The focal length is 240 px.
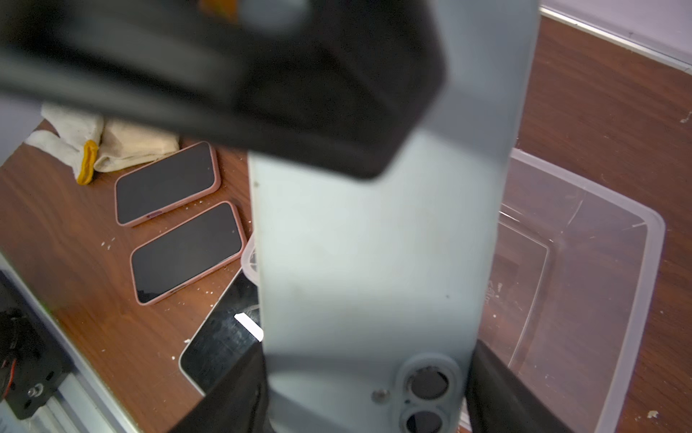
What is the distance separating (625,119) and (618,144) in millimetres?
36

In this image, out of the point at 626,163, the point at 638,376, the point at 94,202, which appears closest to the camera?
the point at 638,376

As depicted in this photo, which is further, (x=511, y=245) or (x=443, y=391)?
(x=511, y=245)

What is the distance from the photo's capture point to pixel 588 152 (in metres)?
0.298

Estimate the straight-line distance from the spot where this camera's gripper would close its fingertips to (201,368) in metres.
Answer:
0.276

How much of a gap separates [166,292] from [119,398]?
0.121m

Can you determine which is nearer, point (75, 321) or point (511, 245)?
point (511, 245)

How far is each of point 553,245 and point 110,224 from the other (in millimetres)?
586

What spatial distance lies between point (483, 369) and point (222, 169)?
37.7 cm

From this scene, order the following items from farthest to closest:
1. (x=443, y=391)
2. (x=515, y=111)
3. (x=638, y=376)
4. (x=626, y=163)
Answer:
1. (x=626, y=163)
2. (x=638, y=376)
3. (x=443, y=391)
4. (x=515, y=111)

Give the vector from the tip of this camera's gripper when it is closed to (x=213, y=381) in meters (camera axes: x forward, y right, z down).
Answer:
(0.177, -0.155, 0.122)

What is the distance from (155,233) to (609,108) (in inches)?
24.69

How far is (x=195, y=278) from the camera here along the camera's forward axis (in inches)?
12.19

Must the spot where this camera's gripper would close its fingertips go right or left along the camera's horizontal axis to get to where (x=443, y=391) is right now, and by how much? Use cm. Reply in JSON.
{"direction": "right", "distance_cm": 3.1}

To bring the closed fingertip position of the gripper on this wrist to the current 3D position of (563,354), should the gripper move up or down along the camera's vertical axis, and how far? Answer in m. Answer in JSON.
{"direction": "down", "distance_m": 0.081}

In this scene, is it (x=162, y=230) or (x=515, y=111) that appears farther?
(x=162, y=230)

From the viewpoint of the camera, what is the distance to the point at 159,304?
0.312m

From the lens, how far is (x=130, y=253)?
33.7 cm

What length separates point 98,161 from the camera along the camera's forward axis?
0.370 metres

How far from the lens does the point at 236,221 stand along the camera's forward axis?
326 mm

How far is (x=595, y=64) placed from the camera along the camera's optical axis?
1.083ft

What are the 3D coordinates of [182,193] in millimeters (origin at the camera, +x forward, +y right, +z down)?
(348, -244, -32)

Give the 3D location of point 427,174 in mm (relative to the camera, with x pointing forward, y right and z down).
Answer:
(66, 21, -11)

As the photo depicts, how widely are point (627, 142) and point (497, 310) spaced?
255 mm

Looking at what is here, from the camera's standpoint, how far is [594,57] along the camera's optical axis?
1.090ft

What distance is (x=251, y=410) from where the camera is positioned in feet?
0.240

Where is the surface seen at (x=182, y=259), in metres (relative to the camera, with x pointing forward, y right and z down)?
(0.320, -0.224, 0.052)
